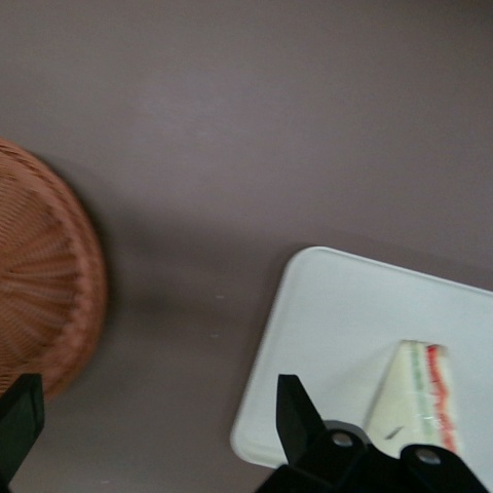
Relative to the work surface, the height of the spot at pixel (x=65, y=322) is 0.7 in.
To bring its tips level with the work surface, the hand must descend 10.5 in.
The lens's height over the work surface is 16.4 in.
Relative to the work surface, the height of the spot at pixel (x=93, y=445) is 0.0 in.
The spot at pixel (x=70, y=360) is 2.2 in above the work surface.
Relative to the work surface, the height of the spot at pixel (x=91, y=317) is 2.3 in.
